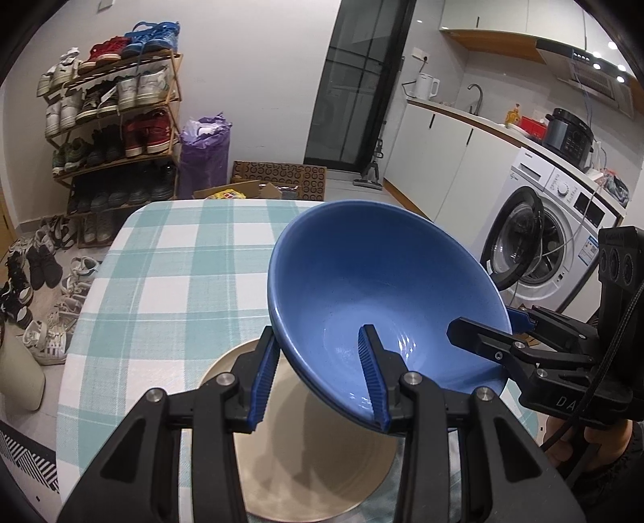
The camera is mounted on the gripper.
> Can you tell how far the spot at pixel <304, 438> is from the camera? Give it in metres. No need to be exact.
0.20 metres
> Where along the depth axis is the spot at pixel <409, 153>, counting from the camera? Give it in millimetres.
1760 millimetres
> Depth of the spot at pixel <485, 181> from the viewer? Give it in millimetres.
1130 millimetres
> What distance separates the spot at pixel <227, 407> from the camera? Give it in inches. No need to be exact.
3 inches
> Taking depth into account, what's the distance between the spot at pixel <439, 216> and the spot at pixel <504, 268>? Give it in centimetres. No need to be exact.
71 centimetres
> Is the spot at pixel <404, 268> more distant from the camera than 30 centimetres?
no
